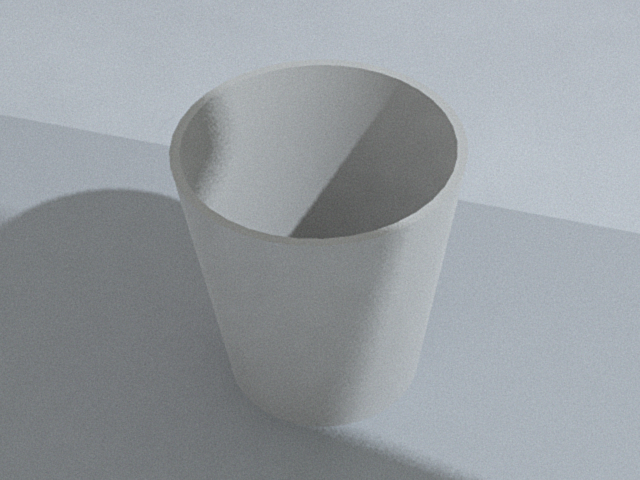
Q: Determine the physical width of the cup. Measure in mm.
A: 79 mm
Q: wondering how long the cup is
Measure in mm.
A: 111 mm
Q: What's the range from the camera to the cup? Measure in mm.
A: 518 mm
